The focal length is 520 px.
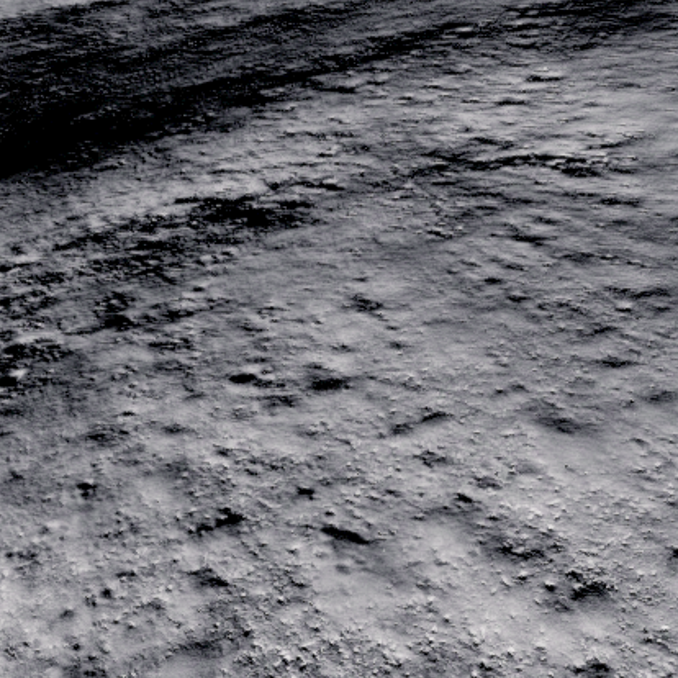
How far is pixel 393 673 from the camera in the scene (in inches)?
252

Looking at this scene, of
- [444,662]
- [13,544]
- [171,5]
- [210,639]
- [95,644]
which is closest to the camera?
[444,662]

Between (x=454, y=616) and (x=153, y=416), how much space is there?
27.6 ft

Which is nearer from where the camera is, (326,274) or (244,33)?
(326,274)

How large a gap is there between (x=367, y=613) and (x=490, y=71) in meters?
27.9

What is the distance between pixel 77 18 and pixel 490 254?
221ft

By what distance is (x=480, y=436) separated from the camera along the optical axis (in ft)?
30.1

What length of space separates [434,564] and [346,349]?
19.7ft

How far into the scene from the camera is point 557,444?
28.0 ft

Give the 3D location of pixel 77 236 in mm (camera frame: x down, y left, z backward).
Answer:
(-4512, 11567, -25348)

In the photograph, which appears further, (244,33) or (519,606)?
(244,33)

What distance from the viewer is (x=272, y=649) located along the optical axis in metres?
7.16

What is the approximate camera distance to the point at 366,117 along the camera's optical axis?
26.5 m

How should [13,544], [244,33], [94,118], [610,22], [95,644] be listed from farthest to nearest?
1. [244,33]
2. [94,118]
3. [610,22]
4. [13,544]
5. [95,644]

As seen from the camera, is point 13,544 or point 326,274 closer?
point 13,544

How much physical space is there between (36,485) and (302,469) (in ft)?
19.9

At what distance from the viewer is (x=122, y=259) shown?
21.4m

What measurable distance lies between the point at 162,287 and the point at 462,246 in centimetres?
998

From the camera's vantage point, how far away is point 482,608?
673 centimetres

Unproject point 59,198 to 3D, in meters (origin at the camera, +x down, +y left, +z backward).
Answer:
(-7.50, 14.95, -30.87)

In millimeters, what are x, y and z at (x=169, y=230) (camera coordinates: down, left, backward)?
(-4338, 6712, -22420)

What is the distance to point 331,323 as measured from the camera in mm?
13567

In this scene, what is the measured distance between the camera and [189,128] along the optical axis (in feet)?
110
